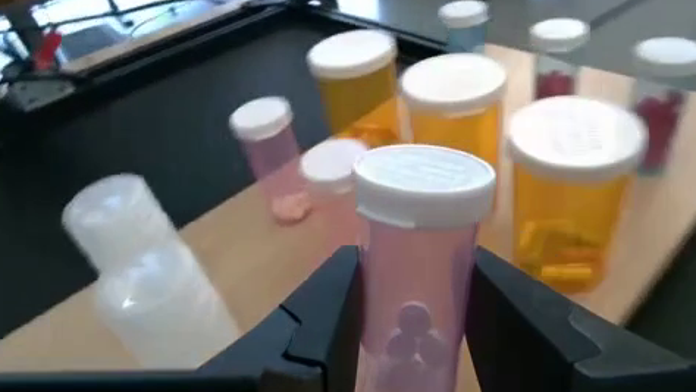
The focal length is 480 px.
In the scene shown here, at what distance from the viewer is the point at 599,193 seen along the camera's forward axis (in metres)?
0.160

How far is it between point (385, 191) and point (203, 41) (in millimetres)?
567

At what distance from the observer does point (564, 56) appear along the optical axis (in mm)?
237

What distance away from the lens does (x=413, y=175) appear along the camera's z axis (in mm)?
87

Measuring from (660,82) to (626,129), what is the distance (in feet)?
0.219

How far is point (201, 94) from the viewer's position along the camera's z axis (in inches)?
20.08

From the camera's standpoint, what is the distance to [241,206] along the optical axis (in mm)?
285

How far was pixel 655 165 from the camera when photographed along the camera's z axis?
0.231 metres

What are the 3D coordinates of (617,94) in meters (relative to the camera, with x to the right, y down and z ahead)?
(0.176, -0.066, 0.302)

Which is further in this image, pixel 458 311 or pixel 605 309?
pixel 605 309

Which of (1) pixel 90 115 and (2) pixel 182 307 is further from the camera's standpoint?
(1) pixel 90 115

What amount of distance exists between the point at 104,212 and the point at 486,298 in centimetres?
16.1

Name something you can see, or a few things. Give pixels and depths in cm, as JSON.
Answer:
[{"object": "pink bottle", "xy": [414, 313], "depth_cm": 9.2}, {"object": "board", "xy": [247, 259], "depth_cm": 25.0}, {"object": "white cap", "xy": [423, 185], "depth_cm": 8.3}]

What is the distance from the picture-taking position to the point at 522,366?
71 millimetres

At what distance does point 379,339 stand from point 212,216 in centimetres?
20.5

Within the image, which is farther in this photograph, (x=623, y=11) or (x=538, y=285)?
(x=623, y=11)

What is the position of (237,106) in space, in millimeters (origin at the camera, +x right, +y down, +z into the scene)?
(-107, -87, 476)

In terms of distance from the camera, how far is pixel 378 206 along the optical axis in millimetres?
86
